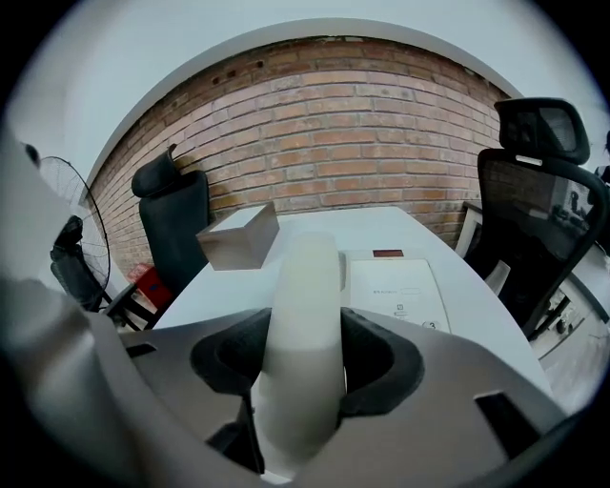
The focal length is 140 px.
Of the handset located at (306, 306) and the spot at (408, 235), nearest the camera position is the handset located at (306, 306).
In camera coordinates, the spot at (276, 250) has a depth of 36.2 cm.
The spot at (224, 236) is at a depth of 26.8 cm.
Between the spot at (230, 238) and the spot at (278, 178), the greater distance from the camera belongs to the spot at (278, 178).
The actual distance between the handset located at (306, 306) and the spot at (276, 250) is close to 28.4 cm.
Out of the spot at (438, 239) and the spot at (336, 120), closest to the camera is the spot at (438, 239).
